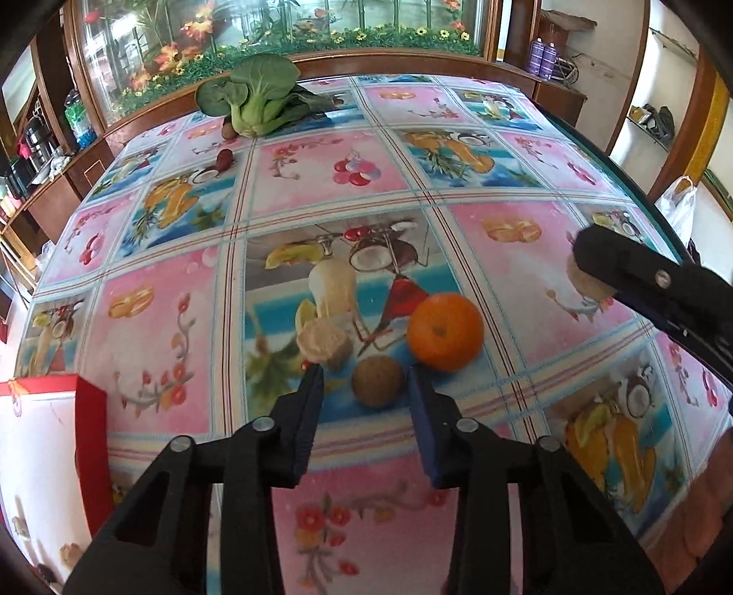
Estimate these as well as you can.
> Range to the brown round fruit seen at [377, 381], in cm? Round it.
about 11 cm
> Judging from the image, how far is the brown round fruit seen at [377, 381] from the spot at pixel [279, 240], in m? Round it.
about 0.12 m
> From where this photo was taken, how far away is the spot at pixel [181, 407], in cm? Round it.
about 12 cm
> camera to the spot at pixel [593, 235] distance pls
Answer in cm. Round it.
about 7 cm
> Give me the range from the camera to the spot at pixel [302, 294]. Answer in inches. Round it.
about 6 in
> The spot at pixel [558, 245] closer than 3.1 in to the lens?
no
